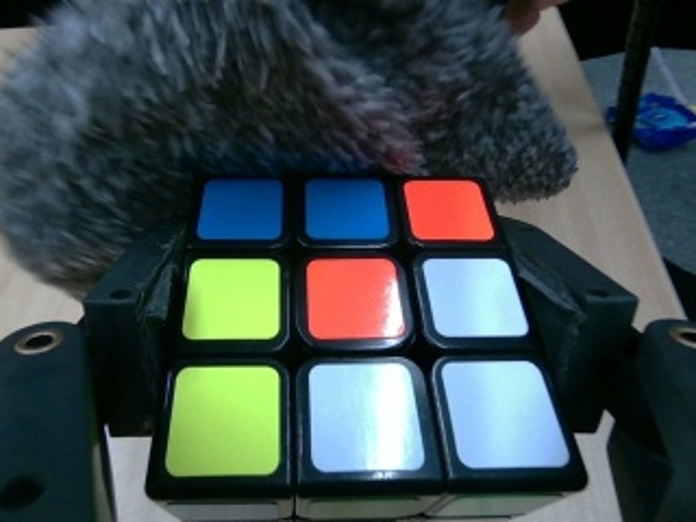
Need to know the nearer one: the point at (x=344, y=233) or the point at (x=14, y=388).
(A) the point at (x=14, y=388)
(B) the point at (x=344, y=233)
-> A
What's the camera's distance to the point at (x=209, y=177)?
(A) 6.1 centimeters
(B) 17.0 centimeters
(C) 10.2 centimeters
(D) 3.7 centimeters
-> C
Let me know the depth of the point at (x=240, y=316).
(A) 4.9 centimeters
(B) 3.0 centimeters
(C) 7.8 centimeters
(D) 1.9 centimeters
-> C
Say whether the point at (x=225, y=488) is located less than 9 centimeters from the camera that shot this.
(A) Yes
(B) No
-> A
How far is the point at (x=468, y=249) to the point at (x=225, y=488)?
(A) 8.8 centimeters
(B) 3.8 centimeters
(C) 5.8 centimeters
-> C
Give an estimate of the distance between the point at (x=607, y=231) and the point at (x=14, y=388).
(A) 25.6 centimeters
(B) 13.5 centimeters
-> A
